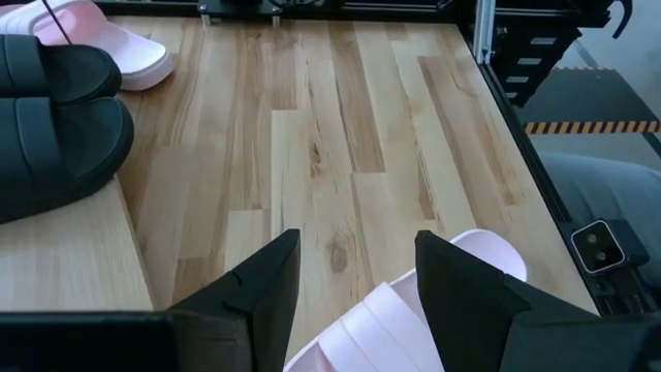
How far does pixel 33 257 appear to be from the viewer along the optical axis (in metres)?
0.267

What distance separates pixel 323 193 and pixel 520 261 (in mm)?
207

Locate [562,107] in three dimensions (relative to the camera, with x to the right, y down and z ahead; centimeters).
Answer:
(124.9, -44.0, 180.2)

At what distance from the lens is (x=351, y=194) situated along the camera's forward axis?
0.379 metres

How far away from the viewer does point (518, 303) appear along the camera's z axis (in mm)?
60

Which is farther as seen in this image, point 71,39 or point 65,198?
point 71,39

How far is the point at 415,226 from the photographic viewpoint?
1.194 ft

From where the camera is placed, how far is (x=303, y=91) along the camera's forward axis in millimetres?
463

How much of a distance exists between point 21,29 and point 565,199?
689mm

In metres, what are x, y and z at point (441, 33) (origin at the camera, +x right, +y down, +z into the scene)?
(0.188, -0.268, 0.573)

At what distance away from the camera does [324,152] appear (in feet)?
1.338

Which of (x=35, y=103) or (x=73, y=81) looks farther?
(x=73, y=81)

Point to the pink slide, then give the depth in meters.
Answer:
[414,320], 0.244 meters

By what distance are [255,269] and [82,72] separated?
0.350 metres

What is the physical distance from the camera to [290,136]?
0.416m

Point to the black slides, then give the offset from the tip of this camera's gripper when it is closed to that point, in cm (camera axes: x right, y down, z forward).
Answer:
(57,123), offset (-24.5, -7.5, 17.3)

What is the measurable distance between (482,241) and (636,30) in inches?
120.32

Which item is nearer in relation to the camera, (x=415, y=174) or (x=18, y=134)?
(x=18, y=134)

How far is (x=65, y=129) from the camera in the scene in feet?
0.947
